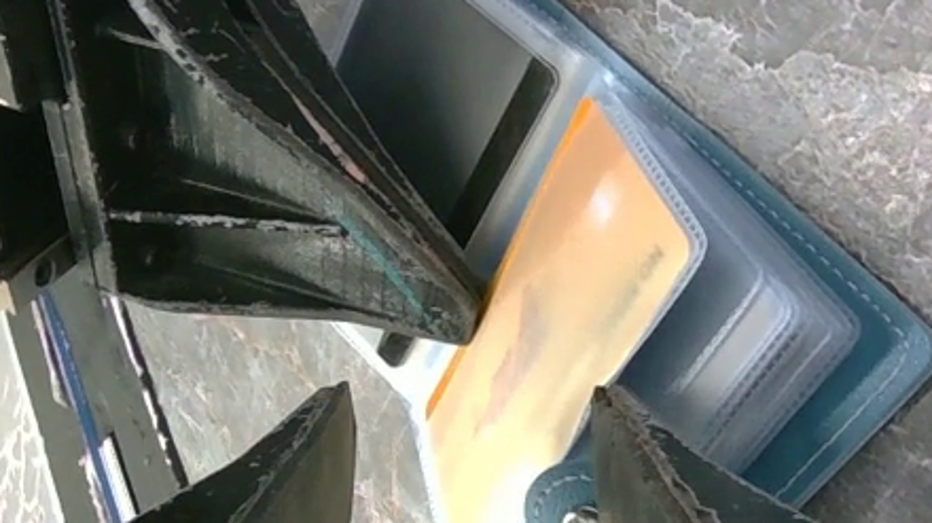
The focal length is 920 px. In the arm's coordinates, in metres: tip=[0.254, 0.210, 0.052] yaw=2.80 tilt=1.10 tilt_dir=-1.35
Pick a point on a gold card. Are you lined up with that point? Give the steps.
Gold card: pixel (600, 257)
Going straight down, the gripper lands at: (556, 392)
Error right in the image ≈ 0.009 m
Error up in the image ≈ 0.025 m
Image right, in the arm's axes = (cos(yaw), sin(yaw)) = (cos(2.80), sin(2.80)) = (-0.942, 0.335)
Image up, in the arm's axes = (-sin(yaw), cos(yaw)) = (-0.335, -0.942)
Move = error right × image right + error up × image up = 0.009 × (-0.942, 0.335) + 0.025 × (-0.335, -0.942) = (-0.017, -0.021) m
New position = tip + move = (0.254, 0.210) + (-0.017, -0.021) = (0.237, 0.189) m
Length of the move = √((-0.017)² + (-0.021)²) = 0.027 m
Lined up (within 0.02 m)? 0.027 ≥ 0.02, so no
